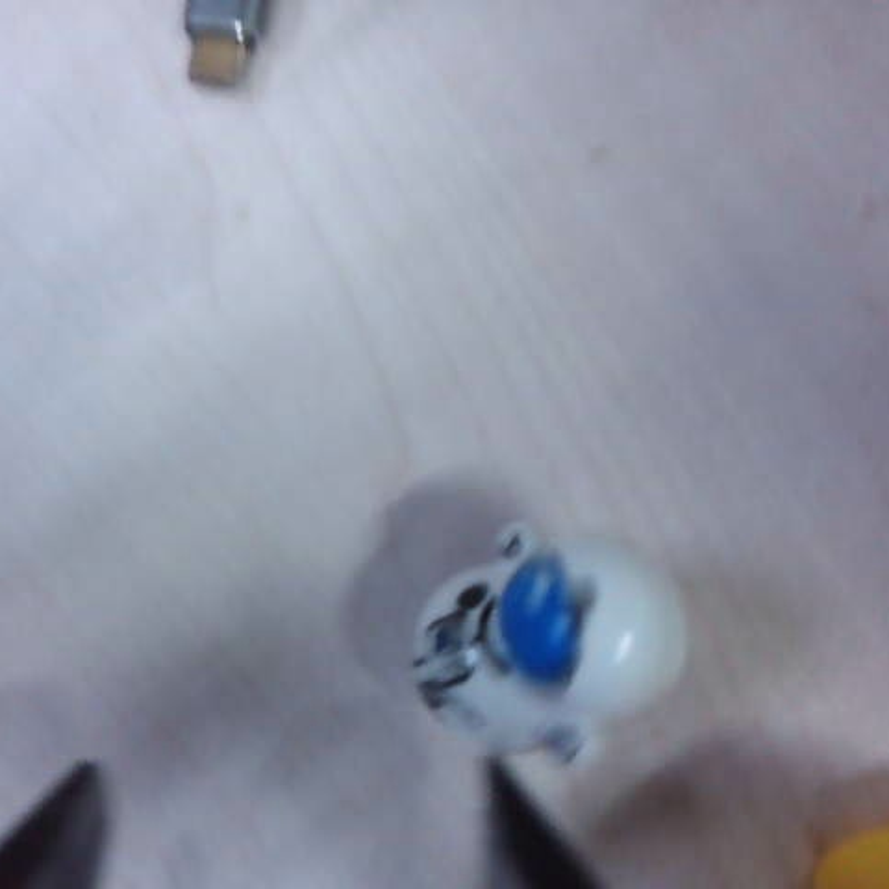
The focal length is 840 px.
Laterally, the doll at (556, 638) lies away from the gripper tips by 1.1 in right.
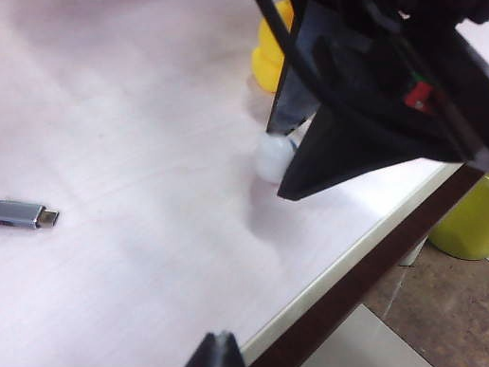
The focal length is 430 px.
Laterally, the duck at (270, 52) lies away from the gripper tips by 0.4 in right.
